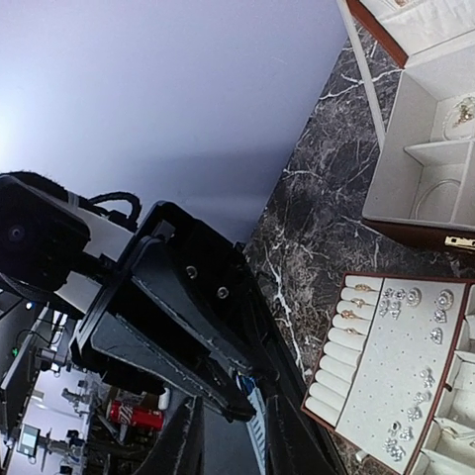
Q: Robot self-check: advance 10 centimetres in gripper direction; still short of the jewelry at (450,180)?
A. No
B. Yes
A: B
Q: Relative to where the hand is now, is the jewelry at (450,180) left or right?
A. left
B. right
A: B
Q: Which vertical adjustment, up or down in the camera picture, aims the jaws straight at the jewelry at (450,180)?
A. down
B. up
A: B
